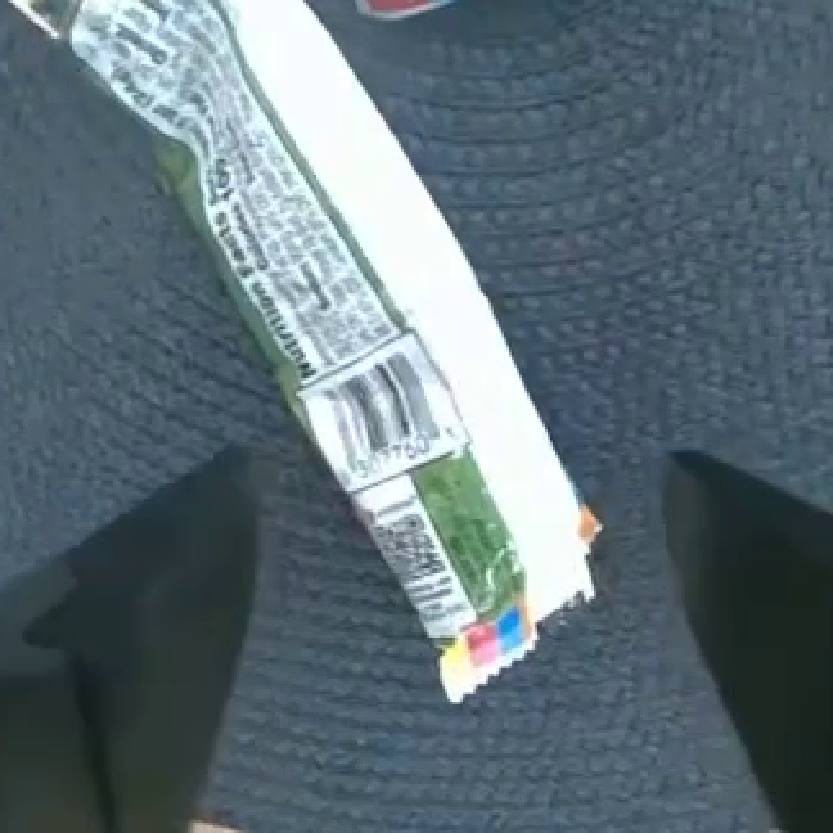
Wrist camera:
Are the gripper and the white-and-green bar aligned to within 50 mm? Return JSON. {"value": true}
How far is the white-and-green bar from where the picture was taken (millimeters)? No need to be exact. Return JSON. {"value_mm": 131}
